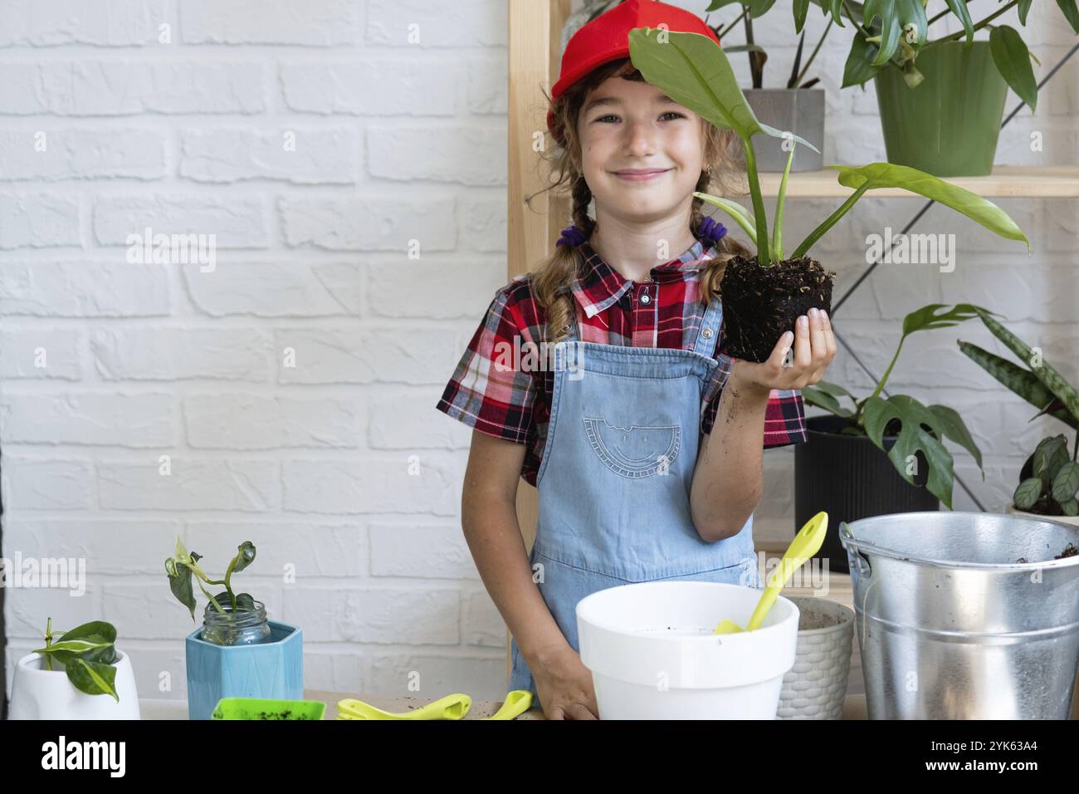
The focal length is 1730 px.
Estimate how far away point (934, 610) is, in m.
1.46
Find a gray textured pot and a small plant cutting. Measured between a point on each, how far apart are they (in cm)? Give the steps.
Gray textured pot: at (818, 661), depth ≈ 156.7 cm
Small plant cutting: at (772, 272), depth ≈ 153.4 cm
Difference in the image plane ≈ 35.4 cm
Depth difference = 156.7 - 153.4 = 3.3 cm
Total distance = √(difference in the image plane² + depth difference²) = √(35.4² + 3.3²) = 35.6 cm
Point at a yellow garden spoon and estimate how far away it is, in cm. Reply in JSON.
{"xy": [783, 571], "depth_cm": 141.1}
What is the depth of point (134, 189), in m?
2.65
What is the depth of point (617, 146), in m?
1.93
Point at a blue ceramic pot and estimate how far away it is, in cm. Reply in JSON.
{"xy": [244, 670], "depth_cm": 147.5}
